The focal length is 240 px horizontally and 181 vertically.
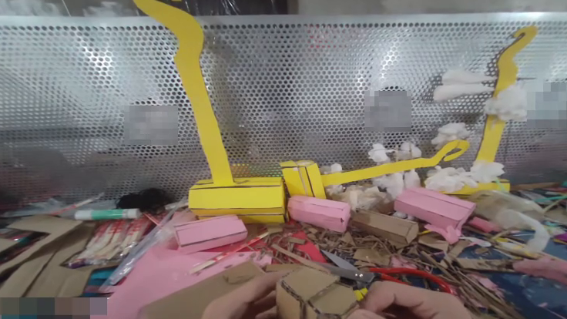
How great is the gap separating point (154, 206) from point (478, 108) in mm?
816

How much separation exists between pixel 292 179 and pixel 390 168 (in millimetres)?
227

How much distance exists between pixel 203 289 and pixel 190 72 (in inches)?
17.58

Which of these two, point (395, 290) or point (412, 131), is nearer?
point (395, 290)

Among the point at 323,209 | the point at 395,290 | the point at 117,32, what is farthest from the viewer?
the point at 117,32

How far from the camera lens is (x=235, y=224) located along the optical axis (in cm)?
45.3

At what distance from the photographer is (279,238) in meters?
0.44

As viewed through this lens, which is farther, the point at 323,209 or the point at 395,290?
the point at 323,209

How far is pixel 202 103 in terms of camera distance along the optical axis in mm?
461

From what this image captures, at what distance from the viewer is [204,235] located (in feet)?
1.40

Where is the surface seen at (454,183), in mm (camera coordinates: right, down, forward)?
(371, 66, 494)

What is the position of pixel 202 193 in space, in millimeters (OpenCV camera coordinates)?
(-159, 92, 489)

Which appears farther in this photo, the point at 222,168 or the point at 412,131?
the point at 412,131

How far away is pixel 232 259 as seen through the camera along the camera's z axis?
394mm

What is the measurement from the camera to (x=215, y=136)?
1.571 feet

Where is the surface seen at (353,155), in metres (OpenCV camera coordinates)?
(0.167, -0.012, 0.579)

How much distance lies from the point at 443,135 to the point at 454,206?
23.8cm

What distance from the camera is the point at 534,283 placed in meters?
0.28

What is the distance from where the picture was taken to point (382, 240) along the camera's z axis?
404 millimetres

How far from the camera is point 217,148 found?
487mm

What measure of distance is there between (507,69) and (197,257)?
76.2 centimetres

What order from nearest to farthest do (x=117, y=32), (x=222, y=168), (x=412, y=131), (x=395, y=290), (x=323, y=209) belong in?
(x=395, y=290) → (x=323, y=209) → (x=222, y=168) → (x=412, y=131) → (x=117, y=32)

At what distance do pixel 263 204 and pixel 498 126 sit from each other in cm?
54.9
